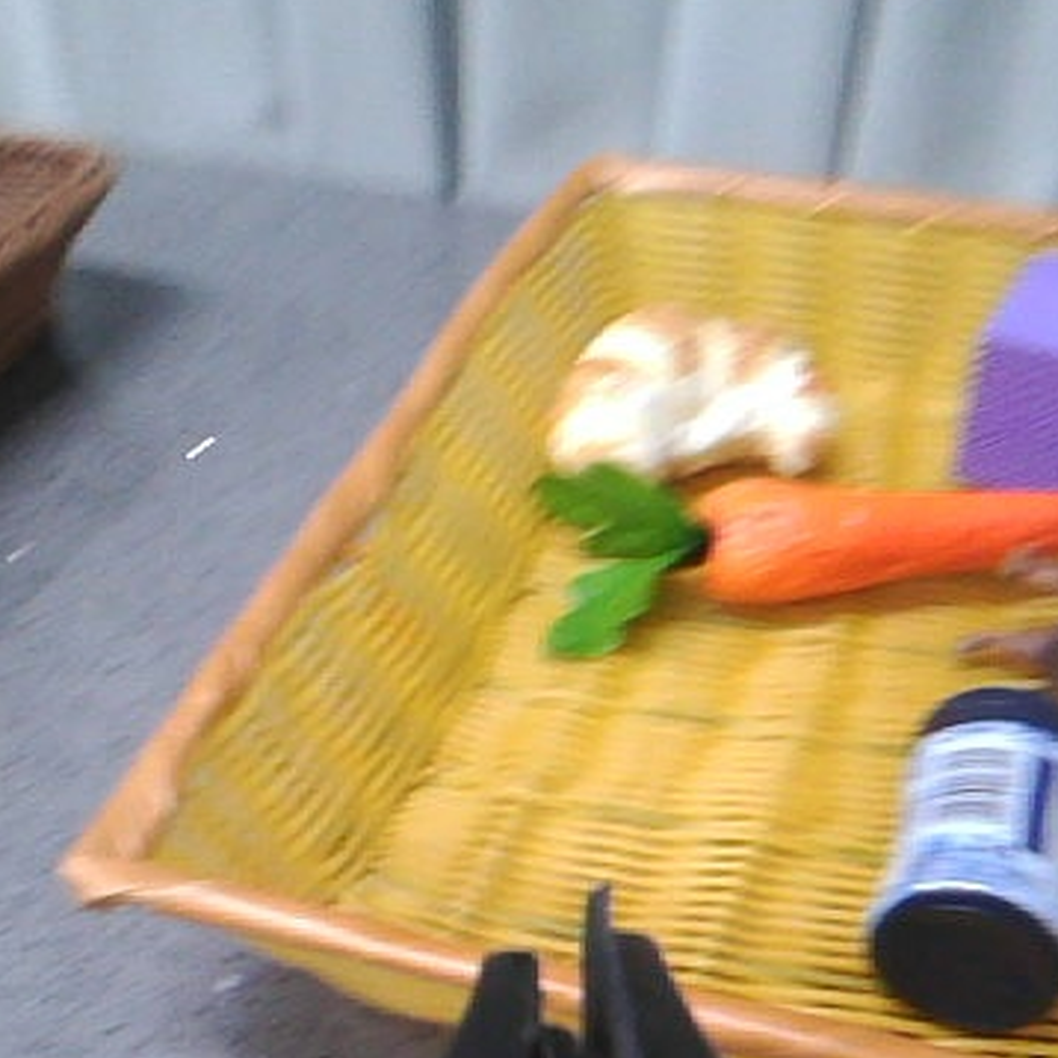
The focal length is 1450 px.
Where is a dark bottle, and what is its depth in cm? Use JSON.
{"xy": [985, 858], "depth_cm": 32.9}
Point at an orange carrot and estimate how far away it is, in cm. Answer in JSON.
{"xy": [911, 542], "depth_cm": 45.5}
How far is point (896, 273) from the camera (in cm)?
55.0
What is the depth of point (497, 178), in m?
0.741
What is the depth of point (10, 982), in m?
0.366
